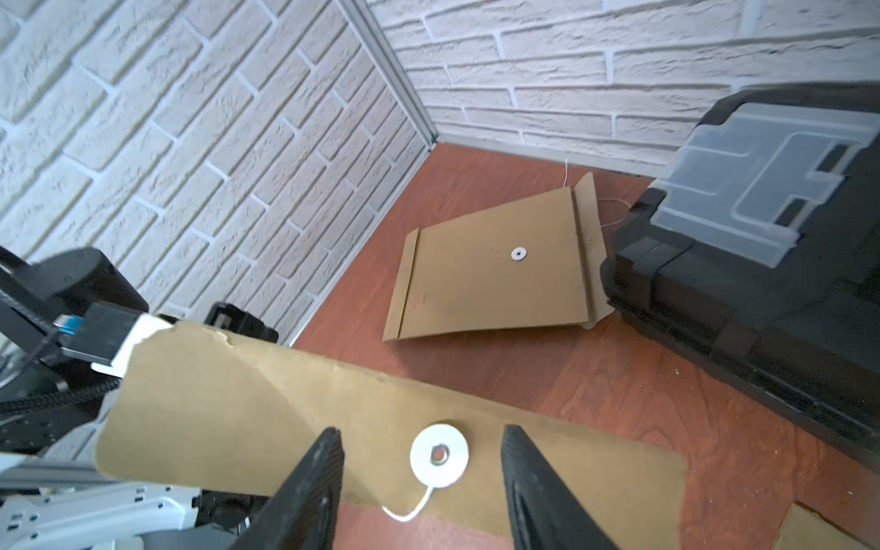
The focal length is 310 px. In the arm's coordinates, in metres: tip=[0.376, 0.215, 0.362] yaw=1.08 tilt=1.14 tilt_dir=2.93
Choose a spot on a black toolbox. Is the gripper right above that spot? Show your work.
Black toolbox: pixel (740, 272)
Going straight down, the gripper lands at: (583, 483)
Gap right in the picture ≈ 0.153 m
Gap up in the picture ≈ 0.110 m
Picture right, in the arm's axes = (cos(yaw), sin(yaw)) = (cos(1.08), sin(1.08)) = (0.471, 0.882)
Picture up, in the arm's axes = (-sin(yaw), cos(yaw)) = (-0.882, 0.471)
Move = gap right * picture right + gap up * picture up = 0.153 * (0.471, 0.882) + 0.110 * (-0.882, 0.471) = (-0.025, 0.187) m
New position = tip + move = (0.376, 0.215) + (-0.025, 0.187) = (0.351, 0.402) m
Length of the move = sqrt((-0.025)^2 + 0.187^2) = 0.189 m
Lined up (within 0.02 m)? 0.189 >= 0.02, so no
